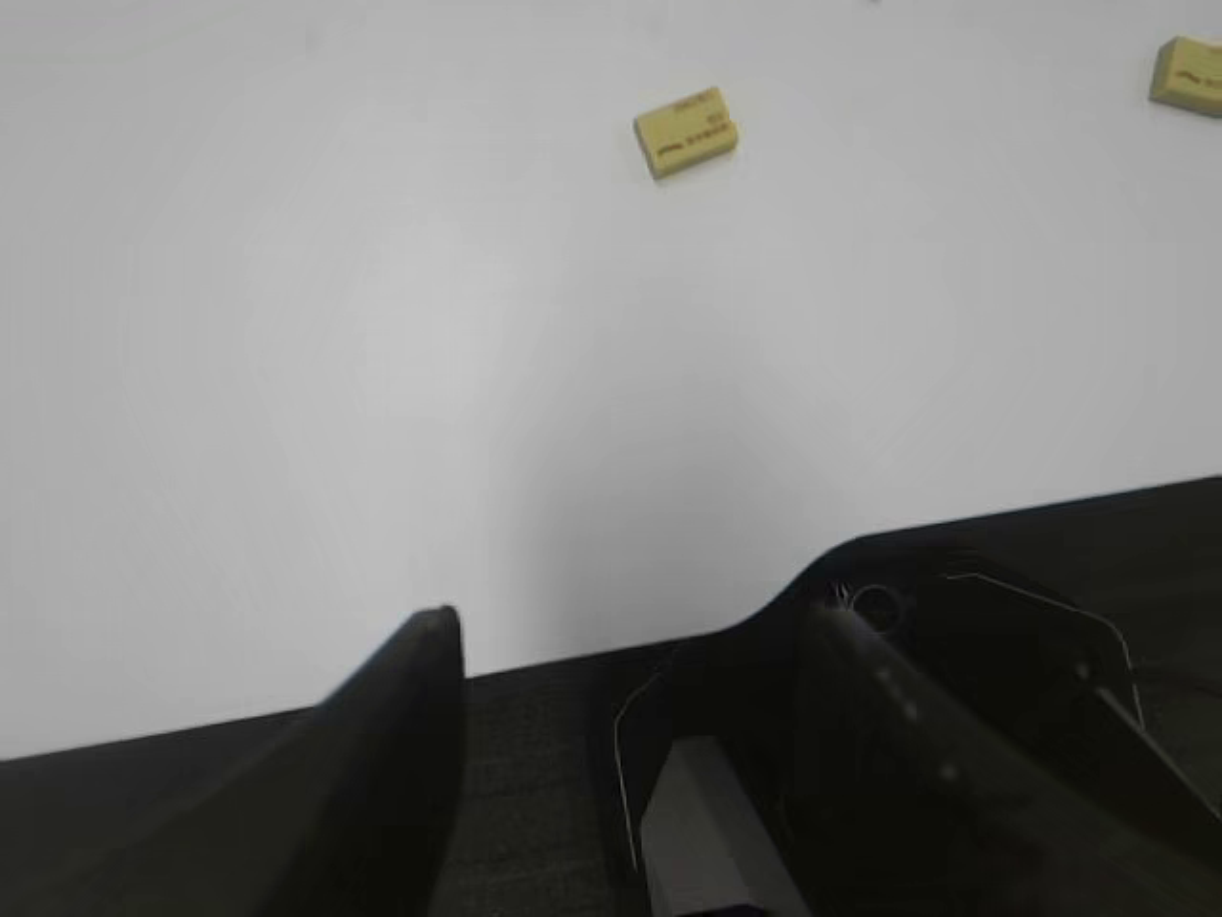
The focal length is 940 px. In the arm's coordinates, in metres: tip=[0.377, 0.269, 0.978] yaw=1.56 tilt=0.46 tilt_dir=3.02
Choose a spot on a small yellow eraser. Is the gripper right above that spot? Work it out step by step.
Small yellow eraser: at (1190, 65)
Going straight down, the gripper lands at: (588, 579)
Gap right in the image: about 0.214 m
Gap up in the image: about 0.187 m
Image right, in the arm's axes = (cos(yaw), sin(yaw)) = (cos(1.56), sin(1.56)) = (0.011, 1.000)
Image up, in the arm's axes = (-sin(yaw), cos(yaw)) = (-1.000, 0.011)
Move = gap right * image right + gap up * image up = 0.214 * (0.011, 1.000) + 0.187 * (-1.000, 0.011) = (-0.185, 0.216) m
New position = tip + move = (0.377, 0.269) + (-0.185, 0.216) = (0.192, 0.485) m
Length of the move = sqrt((-0.185)^2 + 0.216^2) = 0.284 m
Lined up (within 0.02 m)? 0.284 >= 0.02, so no
